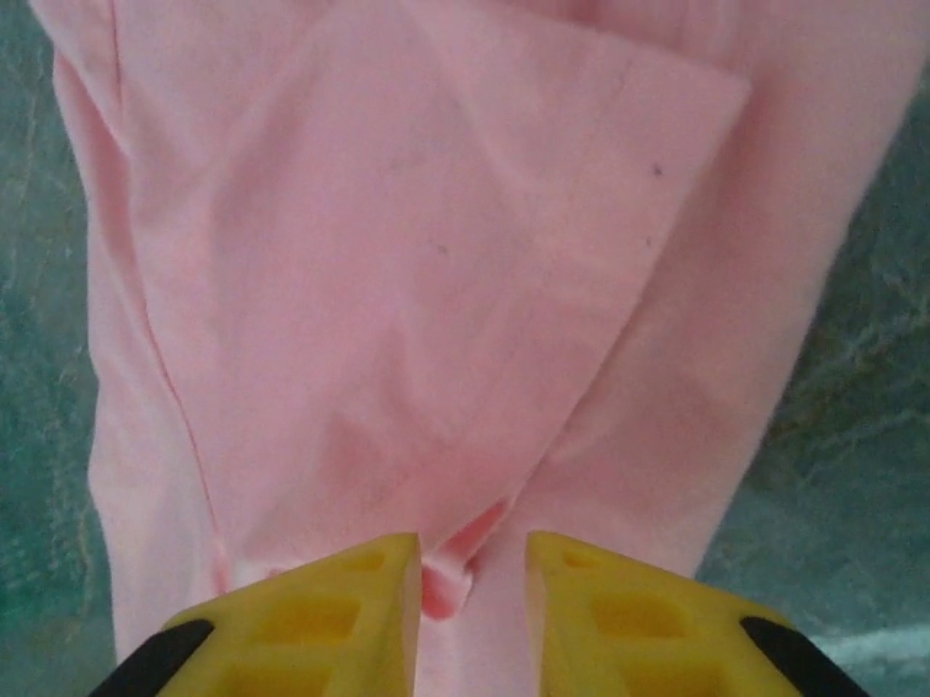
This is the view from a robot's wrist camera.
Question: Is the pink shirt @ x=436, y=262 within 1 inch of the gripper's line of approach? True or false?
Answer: False.

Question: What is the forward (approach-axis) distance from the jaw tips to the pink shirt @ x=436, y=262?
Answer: 0.048 metres.

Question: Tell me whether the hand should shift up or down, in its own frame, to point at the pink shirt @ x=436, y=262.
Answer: Up.

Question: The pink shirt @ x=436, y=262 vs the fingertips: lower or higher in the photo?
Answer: Higher.

